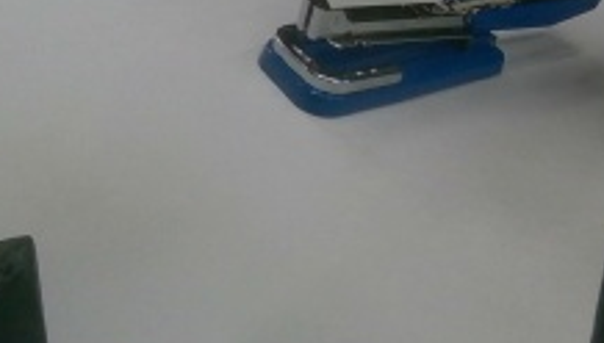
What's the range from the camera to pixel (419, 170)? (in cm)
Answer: Roughly 26.4 cm.
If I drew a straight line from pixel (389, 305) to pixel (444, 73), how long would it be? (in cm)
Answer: Roughly 15.2 cm.
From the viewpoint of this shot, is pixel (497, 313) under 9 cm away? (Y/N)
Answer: N.
